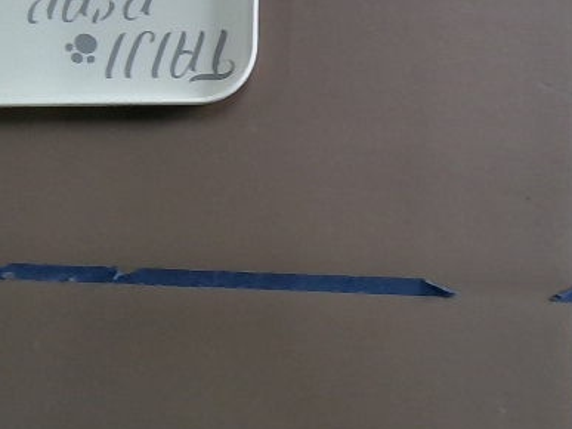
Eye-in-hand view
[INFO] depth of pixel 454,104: 39.5 cm.
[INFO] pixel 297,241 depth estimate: 39.8 cm.
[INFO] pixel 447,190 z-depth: 39.2 cm.
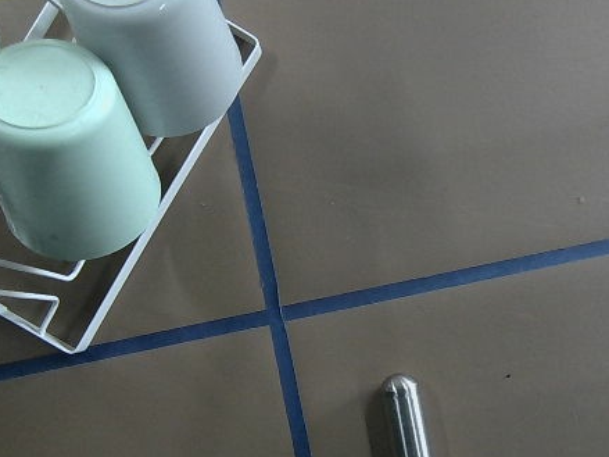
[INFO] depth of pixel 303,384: 39.8 cm.
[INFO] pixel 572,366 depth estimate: 39.1 cm.
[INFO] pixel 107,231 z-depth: 30.8 cm.
